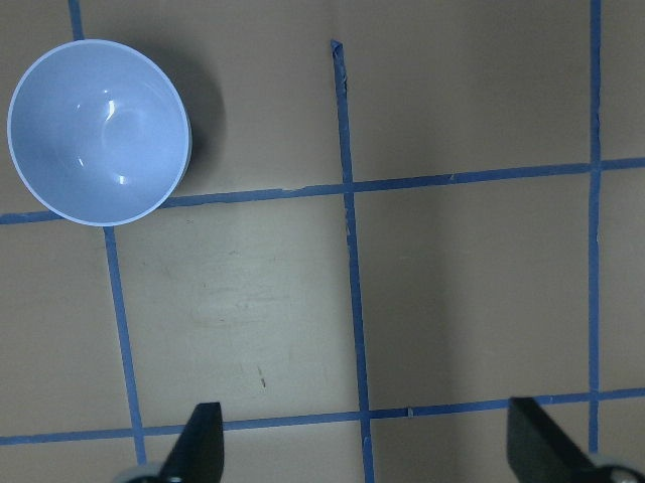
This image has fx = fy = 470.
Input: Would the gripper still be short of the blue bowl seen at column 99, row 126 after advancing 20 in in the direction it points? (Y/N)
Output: N
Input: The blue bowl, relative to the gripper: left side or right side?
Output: left
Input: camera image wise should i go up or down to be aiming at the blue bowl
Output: up
